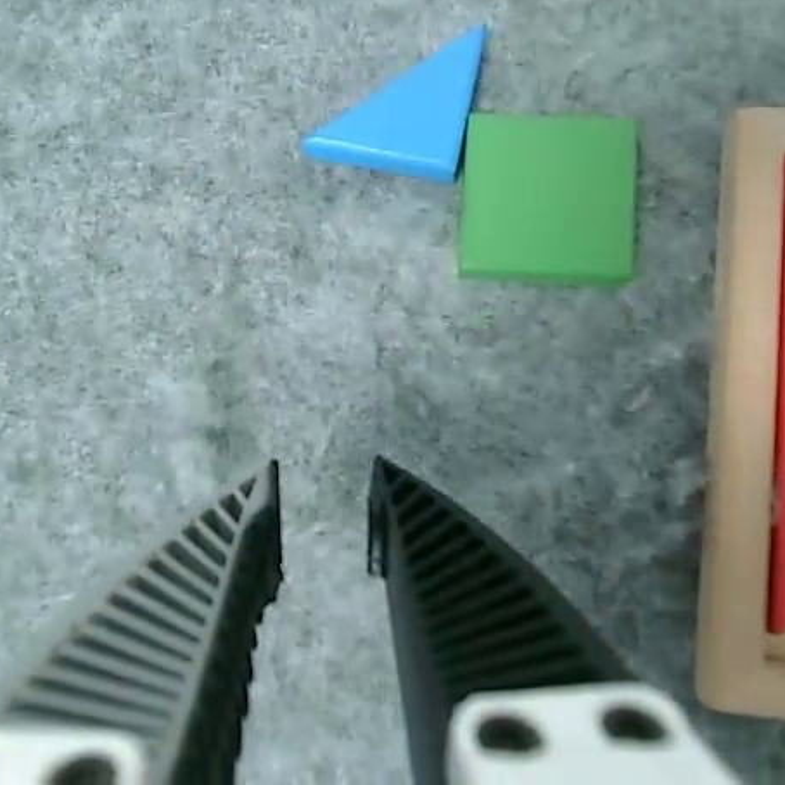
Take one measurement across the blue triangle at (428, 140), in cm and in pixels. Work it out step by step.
Actual size ≈ 2.2 cm
Opposite edges: (390, 81), (455, 180)
Size in pixels = √((455 − 390)² + (180 − 81)²) = 118 px
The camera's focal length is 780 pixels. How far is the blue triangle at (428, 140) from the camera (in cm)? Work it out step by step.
Depth = focal length × actual size ÷ size in pixels = 780 × 2.2 ÷ 118 = 14.5 cm
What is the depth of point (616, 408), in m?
0.150
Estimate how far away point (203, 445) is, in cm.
15.0
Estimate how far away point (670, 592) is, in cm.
14.4
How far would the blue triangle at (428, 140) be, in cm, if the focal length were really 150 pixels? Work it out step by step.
Depth = focal length × actual size ÷ size in pixels = 150 × 2.2 ÷ 118 = 2.8 cm
